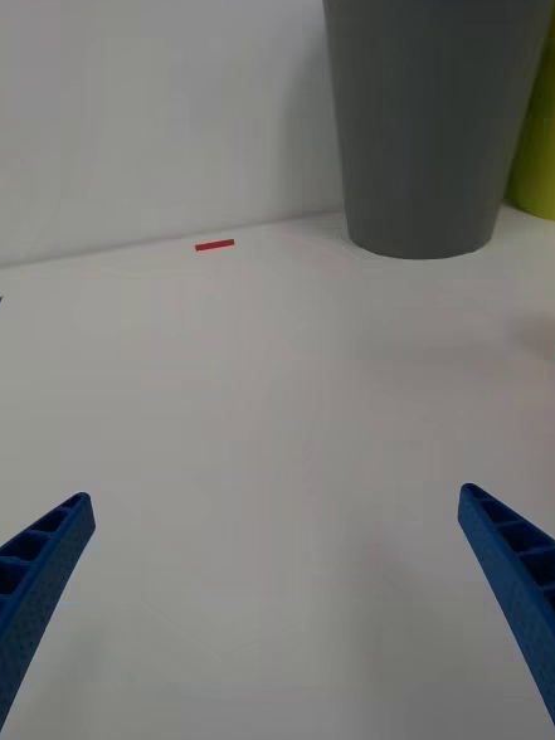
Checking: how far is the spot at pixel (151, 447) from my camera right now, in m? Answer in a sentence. Relative to the camera, the spot at pixel (151, 447) sits at a depth of 0.31 metres.
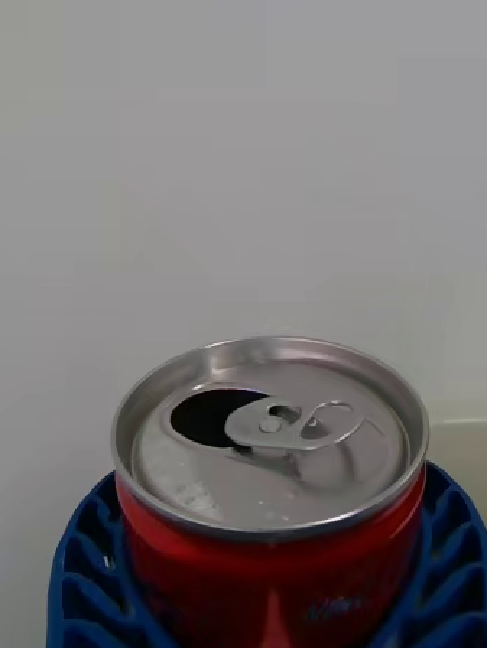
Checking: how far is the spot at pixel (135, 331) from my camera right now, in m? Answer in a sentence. Relative to the camera, the spot at pixel (135, 331) sits at a depth of 0.22 metres.
